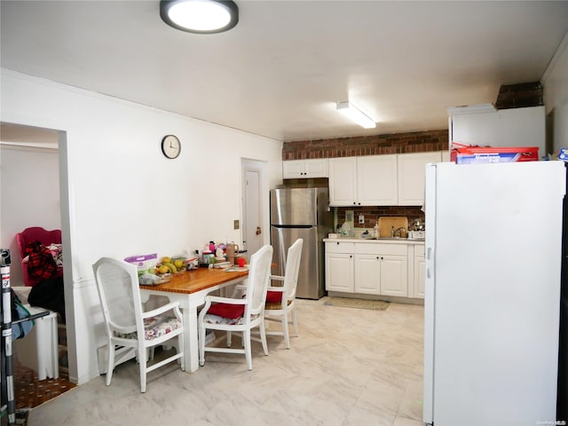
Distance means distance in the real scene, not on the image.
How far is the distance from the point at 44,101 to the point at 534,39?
10.7 feet

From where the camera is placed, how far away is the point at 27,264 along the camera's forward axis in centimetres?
427

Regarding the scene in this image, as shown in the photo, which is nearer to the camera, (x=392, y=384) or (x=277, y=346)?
(x=392, y=384)

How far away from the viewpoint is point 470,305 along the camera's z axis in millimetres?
2287

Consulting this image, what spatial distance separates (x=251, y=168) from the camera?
5.80 meters

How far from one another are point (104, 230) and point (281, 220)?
9.53 feet

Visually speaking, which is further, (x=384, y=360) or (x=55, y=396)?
(x=384, y=360)

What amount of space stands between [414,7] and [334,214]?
4518mm

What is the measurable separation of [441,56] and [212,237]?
3.03m

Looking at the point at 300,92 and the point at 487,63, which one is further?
the point at 300,92

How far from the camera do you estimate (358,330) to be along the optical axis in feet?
14.1

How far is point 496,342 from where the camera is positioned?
7.36 ft

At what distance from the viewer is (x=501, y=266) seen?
7.32 feet

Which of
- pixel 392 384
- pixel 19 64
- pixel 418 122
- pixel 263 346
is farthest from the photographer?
pixel 418 122

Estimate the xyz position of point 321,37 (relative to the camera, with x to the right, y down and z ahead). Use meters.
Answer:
(0.21, -0.97, 2.20)

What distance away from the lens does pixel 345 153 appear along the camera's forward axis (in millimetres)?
5879

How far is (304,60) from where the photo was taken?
2566 millimetres

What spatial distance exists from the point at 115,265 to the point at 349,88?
2287 millimetres

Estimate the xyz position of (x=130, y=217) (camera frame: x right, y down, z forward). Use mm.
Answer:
(-1377, 44, 3545)

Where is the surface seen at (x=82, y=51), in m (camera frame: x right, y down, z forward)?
(-1.19, -0.96, 2.35)

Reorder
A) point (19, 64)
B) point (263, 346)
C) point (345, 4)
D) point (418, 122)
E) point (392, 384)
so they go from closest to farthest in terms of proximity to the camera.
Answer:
point (345, 4) < point (19, 64) < point (392, 384) < point (263, 346) < point (418, 122)

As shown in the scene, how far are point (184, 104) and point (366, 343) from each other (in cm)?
289

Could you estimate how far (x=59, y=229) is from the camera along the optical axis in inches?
226
